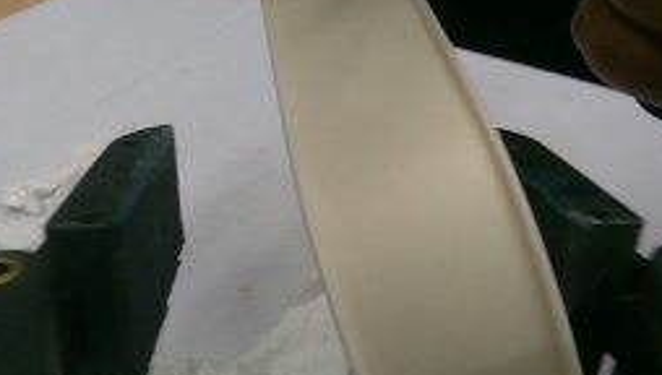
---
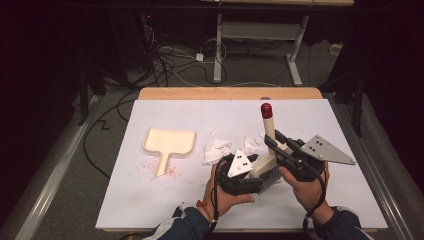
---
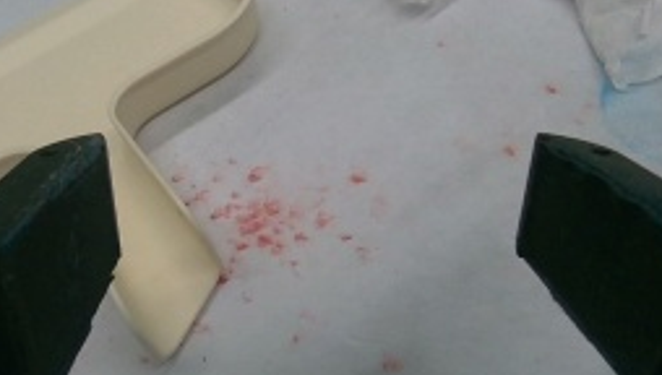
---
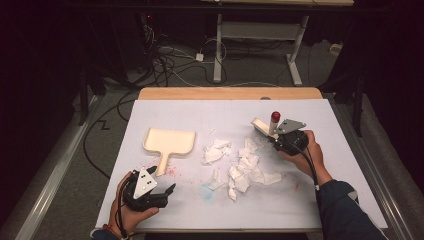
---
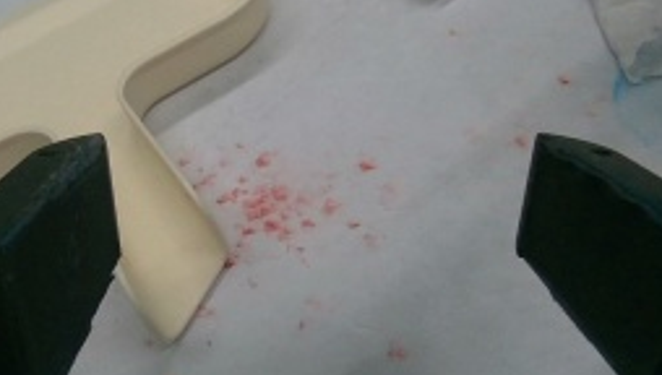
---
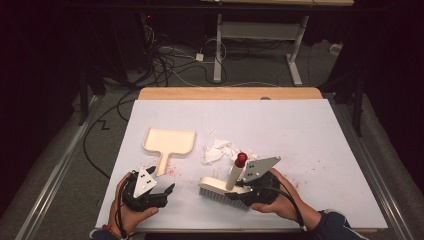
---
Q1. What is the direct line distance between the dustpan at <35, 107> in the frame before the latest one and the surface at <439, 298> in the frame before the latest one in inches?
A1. 6.3 in.

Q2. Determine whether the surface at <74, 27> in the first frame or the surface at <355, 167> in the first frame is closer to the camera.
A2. The surface at <355, 167> in the first frame.

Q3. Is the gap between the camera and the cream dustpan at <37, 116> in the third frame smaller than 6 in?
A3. No.

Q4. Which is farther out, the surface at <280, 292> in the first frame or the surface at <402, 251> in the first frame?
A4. The surface at <280, 292> in the first frame.

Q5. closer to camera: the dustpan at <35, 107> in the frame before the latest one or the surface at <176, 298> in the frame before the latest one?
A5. The surface at <176, 298> in the frame before the latest one.

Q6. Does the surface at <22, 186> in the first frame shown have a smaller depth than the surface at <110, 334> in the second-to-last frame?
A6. No.

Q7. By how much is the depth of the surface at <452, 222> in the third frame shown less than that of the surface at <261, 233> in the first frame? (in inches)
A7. 4.5 in.

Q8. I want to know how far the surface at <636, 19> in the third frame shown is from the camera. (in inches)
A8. 7.7 in.

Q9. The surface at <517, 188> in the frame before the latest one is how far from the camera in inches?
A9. 6.4 in.

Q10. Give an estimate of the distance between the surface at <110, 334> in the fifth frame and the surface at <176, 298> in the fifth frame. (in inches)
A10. 0.8 in.

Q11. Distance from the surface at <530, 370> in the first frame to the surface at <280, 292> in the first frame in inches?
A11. 7.1 in.

